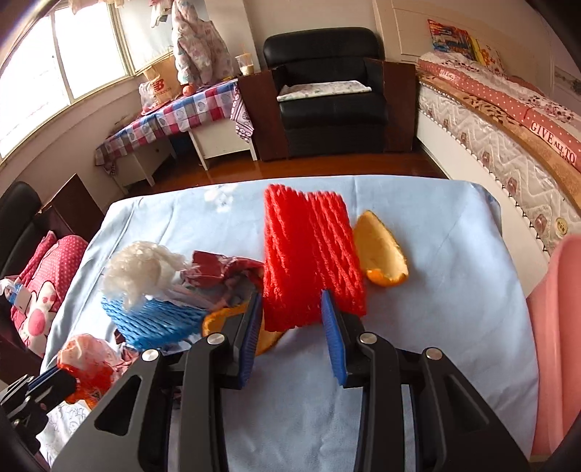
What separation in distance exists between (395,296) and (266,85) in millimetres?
1131

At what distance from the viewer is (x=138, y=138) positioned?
1.135 meters

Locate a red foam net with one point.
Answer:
[309, 255]

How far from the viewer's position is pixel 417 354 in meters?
0.070

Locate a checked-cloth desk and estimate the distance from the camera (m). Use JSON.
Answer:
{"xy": [182, 109], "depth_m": 1.022}

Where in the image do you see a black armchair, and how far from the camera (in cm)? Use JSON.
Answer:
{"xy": [333, 112], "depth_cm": 96.5}

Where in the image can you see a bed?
(508,120)

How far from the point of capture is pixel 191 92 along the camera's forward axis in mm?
1045

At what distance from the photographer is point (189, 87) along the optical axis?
40.36 inches

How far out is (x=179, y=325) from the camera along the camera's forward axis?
10.8cm

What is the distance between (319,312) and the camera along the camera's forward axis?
0.394ft

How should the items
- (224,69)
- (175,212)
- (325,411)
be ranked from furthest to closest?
(224,69), (175,212), (325,411)

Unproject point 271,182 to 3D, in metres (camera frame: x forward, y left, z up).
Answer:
(0.232, 0.022, 0.061)

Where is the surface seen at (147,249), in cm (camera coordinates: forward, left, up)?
(12.3, 9.3, -0.6)

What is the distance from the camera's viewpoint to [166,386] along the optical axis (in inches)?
2.32

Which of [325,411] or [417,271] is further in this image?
[417,271]

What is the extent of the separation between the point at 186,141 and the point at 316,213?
195.9cm

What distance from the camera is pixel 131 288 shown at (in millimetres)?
104

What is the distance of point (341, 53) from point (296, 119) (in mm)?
727

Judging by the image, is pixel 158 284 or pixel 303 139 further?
pixel 303 139

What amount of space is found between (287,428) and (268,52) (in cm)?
175.8

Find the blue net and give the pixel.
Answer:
[155,319]
